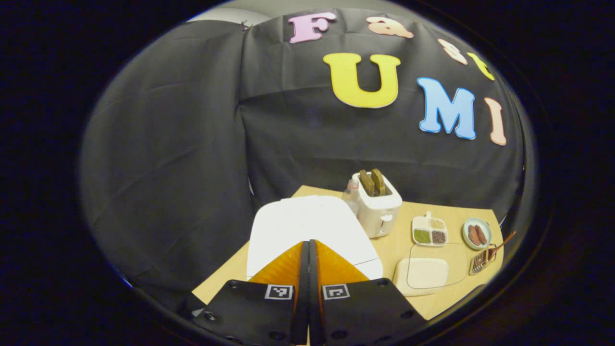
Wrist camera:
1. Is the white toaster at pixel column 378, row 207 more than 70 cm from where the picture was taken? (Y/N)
N
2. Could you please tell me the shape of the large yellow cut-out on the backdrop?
The letter U.
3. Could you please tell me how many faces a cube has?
A cube has six faces.
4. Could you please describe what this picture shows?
A fisheye view shows a gripper in front of a table with a toaster holding bread and some small dishes, with a dark cloth backdrop decorated with colourful letters behind it.
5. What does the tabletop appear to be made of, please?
Light-coloured wood.
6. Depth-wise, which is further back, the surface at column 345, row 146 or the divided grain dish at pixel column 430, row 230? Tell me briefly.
Probably the surface at column 345, row 146.
